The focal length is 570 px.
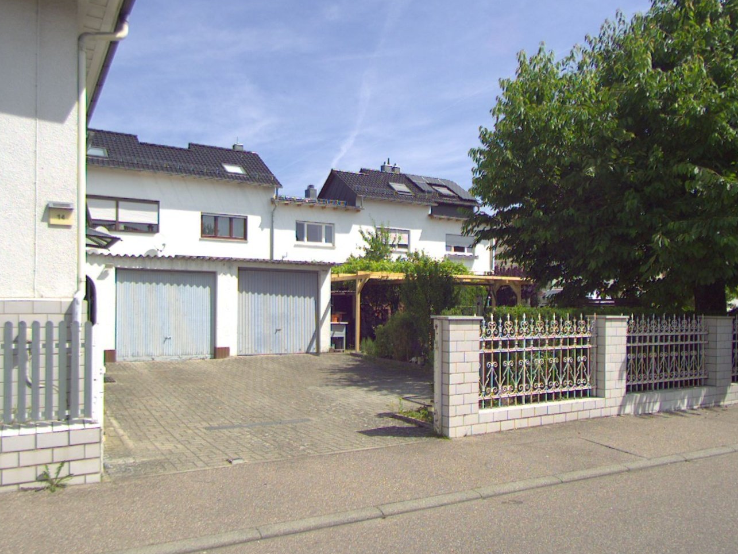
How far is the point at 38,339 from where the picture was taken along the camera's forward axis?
5.31 m

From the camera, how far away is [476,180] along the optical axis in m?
12.0

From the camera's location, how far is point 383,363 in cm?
1330

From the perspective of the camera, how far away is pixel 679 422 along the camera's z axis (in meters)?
8.00

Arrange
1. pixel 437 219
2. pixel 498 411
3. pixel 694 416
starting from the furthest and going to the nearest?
pixel 437 219, pixel 694 416, pixel 498 411

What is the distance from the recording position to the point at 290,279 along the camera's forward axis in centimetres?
1574

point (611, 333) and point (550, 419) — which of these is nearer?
point (550, 419)

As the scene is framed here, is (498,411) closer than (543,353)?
Yes

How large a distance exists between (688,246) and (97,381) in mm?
8698

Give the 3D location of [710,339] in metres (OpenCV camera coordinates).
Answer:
(5.76, 1.03, 9.96)

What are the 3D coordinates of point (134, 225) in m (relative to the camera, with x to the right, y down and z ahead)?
(-11.13, -2.35, 26.27)

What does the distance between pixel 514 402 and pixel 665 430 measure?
184cm

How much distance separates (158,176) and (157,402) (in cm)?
2086

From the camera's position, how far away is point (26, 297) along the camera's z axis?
5.36 metres

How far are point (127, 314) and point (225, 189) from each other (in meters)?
16.3

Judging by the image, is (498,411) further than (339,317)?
No

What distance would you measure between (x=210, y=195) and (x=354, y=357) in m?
16.9

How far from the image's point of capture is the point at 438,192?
133ft

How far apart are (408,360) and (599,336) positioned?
5.33 meters

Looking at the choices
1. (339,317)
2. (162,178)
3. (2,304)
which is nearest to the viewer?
(2,304)

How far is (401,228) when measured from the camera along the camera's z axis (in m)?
34.6

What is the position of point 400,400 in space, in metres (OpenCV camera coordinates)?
(0.48, 1.86, 8.85)

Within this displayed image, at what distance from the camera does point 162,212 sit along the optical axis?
26.9m
